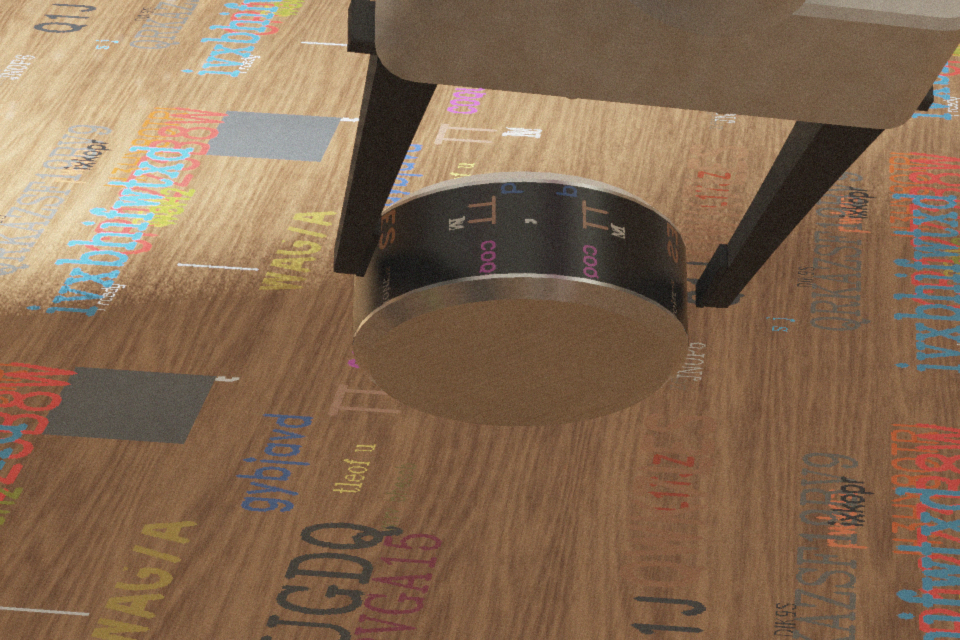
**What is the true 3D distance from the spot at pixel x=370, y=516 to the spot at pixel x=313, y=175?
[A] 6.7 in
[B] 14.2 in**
B

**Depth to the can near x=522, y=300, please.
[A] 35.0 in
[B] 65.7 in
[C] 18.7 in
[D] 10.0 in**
A

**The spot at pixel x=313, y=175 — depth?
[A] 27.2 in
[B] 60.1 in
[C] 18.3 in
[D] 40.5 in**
B

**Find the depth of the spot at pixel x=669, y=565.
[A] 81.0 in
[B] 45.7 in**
B

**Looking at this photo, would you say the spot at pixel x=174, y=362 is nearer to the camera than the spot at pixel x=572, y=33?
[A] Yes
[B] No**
B

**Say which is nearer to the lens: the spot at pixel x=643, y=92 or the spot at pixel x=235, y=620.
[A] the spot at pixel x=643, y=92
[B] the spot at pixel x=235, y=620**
A

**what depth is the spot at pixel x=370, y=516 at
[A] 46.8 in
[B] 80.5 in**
A

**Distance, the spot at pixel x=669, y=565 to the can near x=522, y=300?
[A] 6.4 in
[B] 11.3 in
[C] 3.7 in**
B

